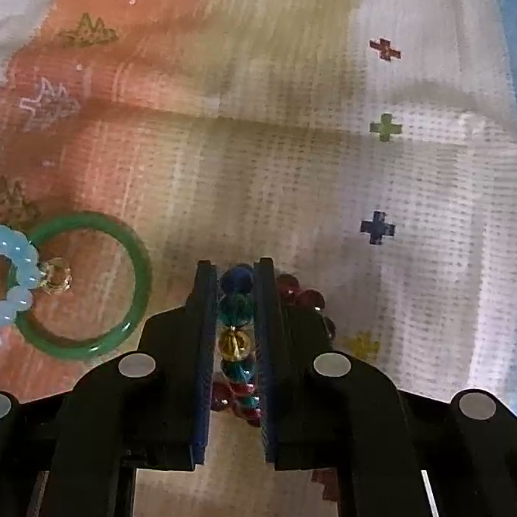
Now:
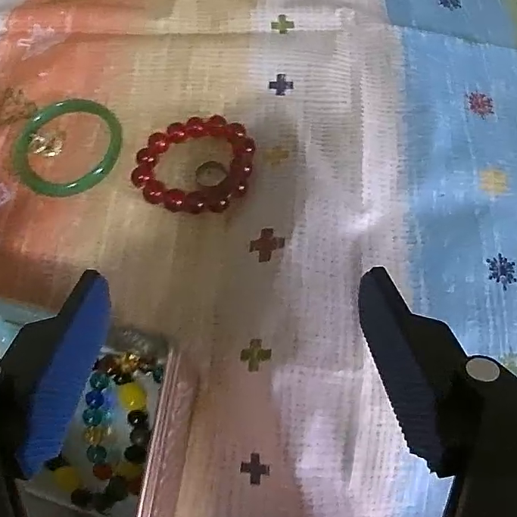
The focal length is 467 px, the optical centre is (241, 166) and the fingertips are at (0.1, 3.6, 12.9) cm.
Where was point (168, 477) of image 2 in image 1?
out of view
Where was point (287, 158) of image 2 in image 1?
[377, 353]
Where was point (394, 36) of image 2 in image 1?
out of view
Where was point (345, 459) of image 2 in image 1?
out of view
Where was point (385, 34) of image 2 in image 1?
out of view
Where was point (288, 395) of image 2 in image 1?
out of view
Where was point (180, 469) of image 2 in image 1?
out of view
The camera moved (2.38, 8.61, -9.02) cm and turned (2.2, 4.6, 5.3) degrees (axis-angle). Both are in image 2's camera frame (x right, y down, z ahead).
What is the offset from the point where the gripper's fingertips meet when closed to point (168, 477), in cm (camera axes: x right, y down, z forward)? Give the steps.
Match in image 1: out of view, so can't triangulate
Depth ≈ 15.6 cm
Right of the camera ≈ -3.0 cm
Down from the camera ≈ 12.5 cm
Offset = (right, down, depth) − fingertips = (-3.0, 12.5, 15.6) − (0.1, 3.6, 12.9) = (-3.1, 8.9, 2.7) cm
Is that point where the fingertips would close? no
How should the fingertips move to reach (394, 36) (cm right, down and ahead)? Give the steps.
Match in image 1: out of view, so can't triangulate
Depth ≈ 31.3 cm
Right of the camera ≈ 11.0 cm
Down from the camera ≈ -9.3 cm
Offset = (right, down, depth) − fingertips = (11.0, -9.3, 31.3) − (0.1, 3.6, 12.9) = (10.9, -12.9, 18.4) cm
Is that point where the fingertips would close? no
